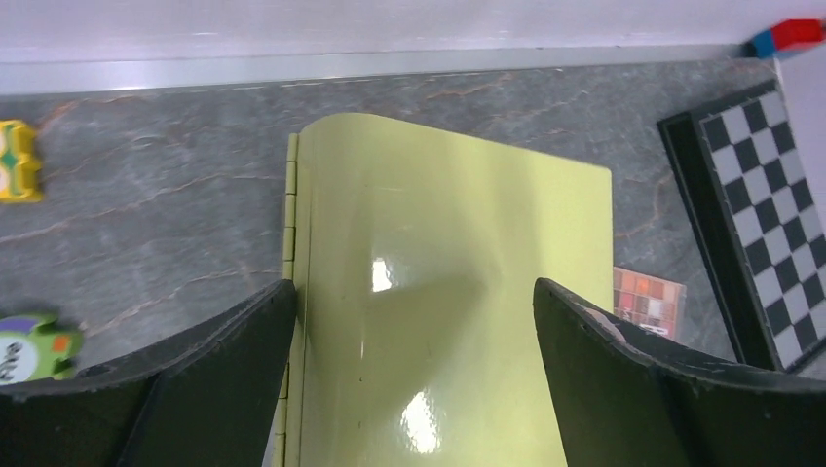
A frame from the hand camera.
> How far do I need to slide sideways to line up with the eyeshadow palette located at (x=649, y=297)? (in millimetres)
Right 242 mm.
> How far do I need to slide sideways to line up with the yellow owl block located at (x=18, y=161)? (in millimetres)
Left 241 mm.
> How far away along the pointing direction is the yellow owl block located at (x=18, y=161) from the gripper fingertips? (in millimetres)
Approximately 117 mm.
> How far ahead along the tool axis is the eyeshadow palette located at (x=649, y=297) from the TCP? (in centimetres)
Approximately 14.4 cm.
